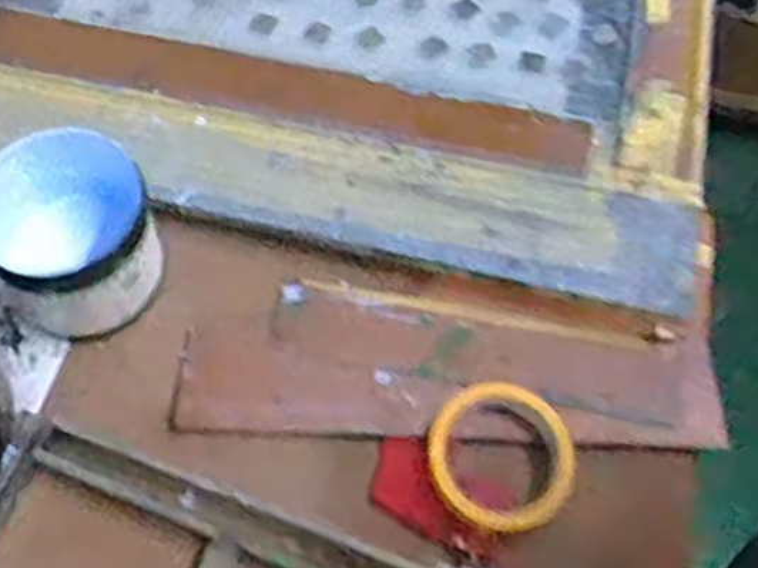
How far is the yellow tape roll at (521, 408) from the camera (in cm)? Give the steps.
Edges: (500, 381), (500, 536)
Physical size ≈ 10.7 cm
Apparent size = 536 - 381 = 155 px
Focal length ≈ 940 px
Depth = focal length × physical size / apparent size = 940 × 10.7 / 155 = 64.9 cm
